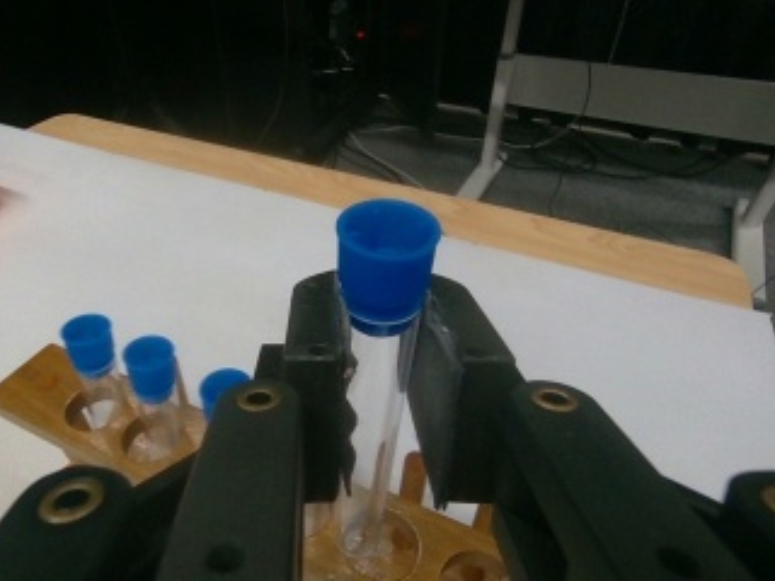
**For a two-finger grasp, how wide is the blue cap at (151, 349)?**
roughly 14 mm

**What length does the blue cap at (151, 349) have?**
21 mm, roughly.

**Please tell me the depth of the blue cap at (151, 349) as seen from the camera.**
172 mm from the camera.

